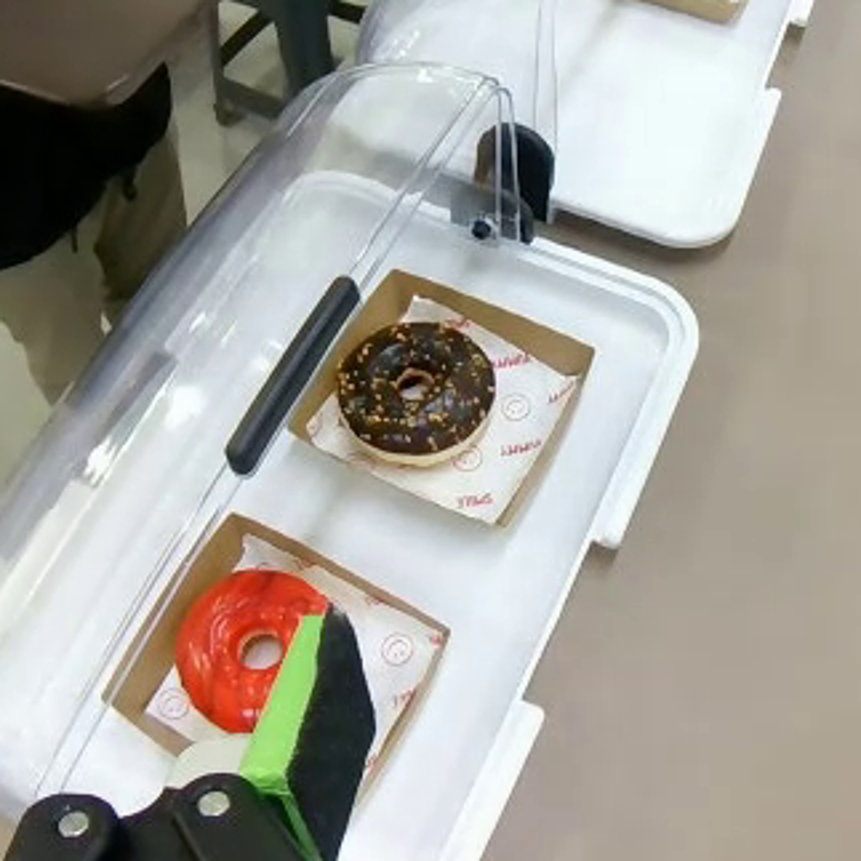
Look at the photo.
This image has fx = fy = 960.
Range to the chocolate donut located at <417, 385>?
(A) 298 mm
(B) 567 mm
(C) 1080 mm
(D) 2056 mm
(B) 567 mm
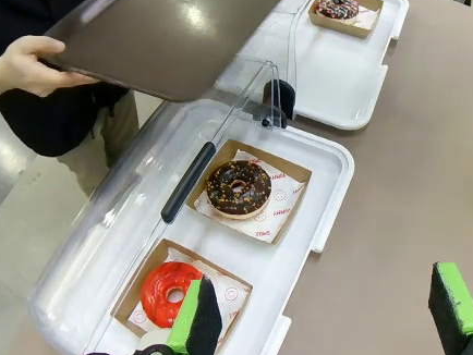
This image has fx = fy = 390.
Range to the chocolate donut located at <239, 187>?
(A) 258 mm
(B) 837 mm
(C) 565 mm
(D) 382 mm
(C) 565 mm
